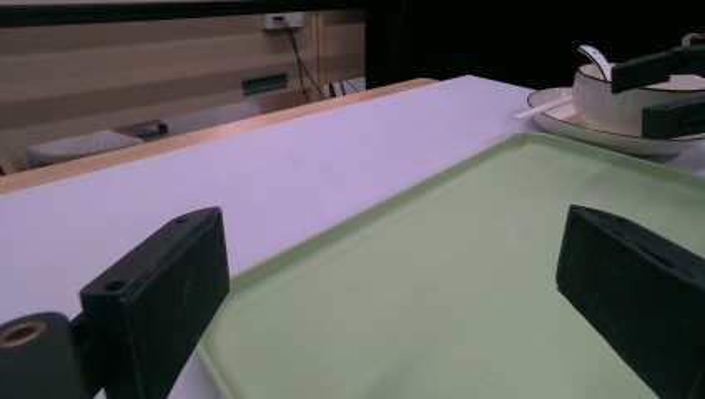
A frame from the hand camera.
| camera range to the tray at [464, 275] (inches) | 8.5 |
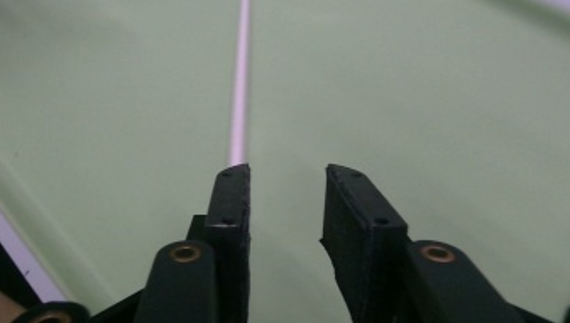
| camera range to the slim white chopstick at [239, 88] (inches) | 7.4 |
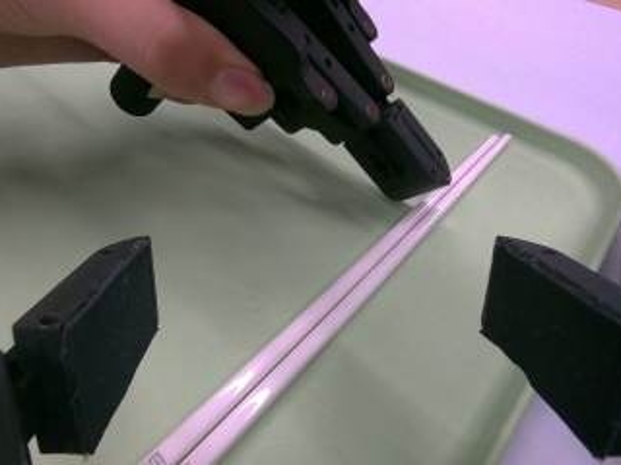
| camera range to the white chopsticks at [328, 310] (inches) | 6.1 |
